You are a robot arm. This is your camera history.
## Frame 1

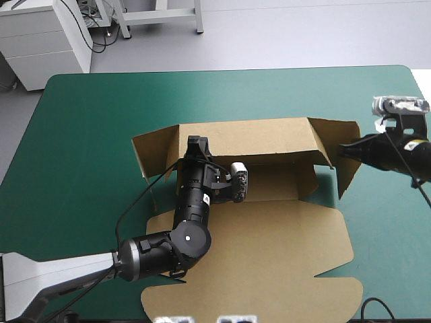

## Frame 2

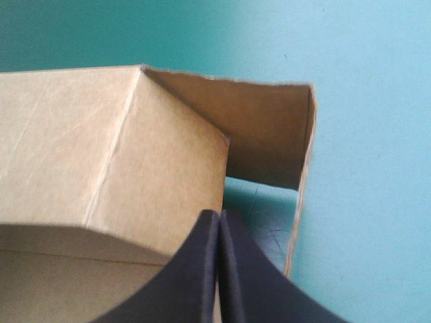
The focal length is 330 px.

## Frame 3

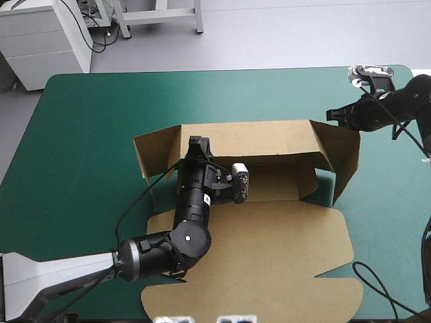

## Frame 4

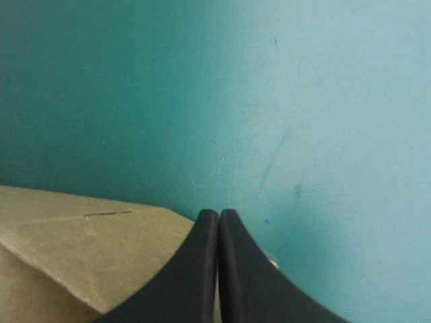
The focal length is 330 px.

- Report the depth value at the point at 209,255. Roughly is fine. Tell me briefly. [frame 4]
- Close to 87 mm.
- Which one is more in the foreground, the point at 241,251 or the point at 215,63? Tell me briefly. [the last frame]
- The point at 241,251, I think.
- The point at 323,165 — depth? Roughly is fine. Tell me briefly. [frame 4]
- I'd estimate 287 mm.
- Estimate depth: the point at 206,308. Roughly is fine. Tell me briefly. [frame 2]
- Looks like 64 mm.
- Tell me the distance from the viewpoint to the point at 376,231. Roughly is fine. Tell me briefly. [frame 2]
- Its depth is about 325 mm.
